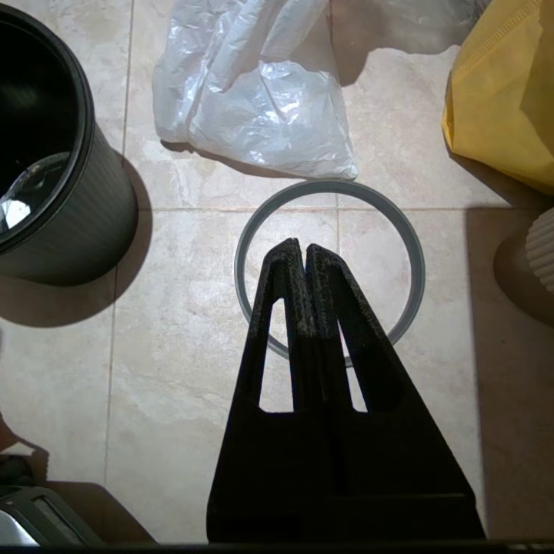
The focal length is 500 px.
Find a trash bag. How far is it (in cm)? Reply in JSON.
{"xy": [248, 91], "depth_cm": 61.0}
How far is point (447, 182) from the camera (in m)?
0.69
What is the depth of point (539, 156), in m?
0.57
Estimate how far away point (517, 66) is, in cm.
55.3
